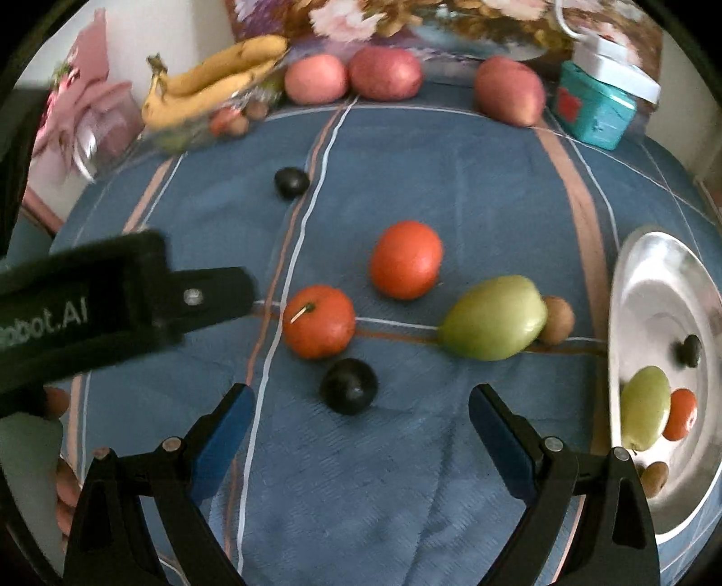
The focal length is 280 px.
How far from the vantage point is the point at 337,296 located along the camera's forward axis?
0.433 feet

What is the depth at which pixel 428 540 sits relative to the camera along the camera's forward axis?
10.1 cm

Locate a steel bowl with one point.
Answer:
[664, 279]

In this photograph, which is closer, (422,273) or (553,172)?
(422,273)

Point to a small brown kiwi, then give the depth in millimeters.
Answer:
[557, 319], 113 millimeters

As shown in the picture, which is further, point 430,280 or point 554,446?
point 430,280

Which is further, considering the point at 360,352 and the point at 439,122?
the point at 439,122

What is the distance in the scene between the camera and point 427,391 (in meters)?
0.13

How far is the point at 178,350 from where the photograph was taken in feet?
0.51

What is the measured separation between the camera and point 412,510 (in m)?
0.11

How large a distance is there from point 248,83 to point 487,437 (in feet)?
1.14

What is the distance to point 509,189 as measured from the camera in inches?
6.48

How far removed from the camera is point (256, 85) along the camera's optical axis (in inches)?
8.05

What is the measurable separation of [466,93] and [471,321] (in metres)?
0.29

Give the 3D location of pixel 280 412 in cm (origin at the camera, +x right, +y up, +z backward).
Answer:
(-4.2, -5.4, -13.6)

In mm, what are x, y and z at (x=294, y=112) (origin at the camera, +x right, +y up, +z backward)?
(-70, 215, -241)

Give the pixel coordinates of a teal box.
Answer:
(596, 113)

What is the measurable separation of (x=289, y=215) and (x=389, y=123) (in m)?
0.13

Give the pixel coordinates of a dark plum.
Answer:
[690, 350]

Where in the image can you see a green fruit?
[645,408]

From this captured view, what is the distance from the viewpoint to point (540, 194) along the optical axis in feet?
0.52

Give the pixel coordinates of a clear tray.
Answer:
[212, 83]

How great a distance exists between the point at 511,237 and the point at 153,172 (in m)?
0.41
